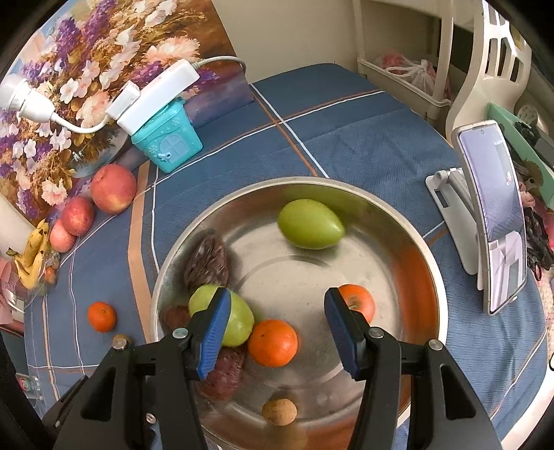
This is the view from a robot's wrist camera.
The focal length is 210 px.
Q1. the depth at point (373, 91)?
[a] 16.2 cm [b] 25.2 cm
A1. b

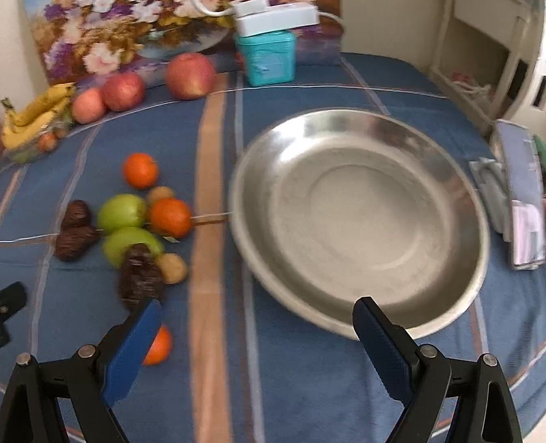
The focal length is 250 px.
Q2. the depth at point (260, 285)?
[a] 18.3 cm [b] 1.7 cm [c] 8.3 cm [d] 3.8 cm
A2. a

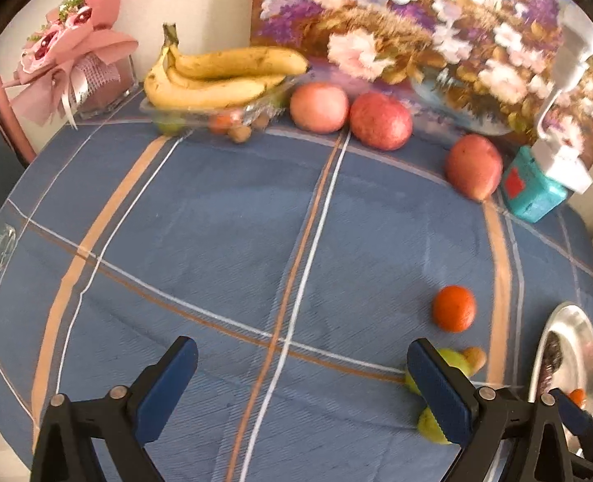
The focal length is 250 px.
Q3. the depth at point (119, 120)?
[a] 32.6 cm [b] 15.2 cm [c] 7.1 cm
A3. a

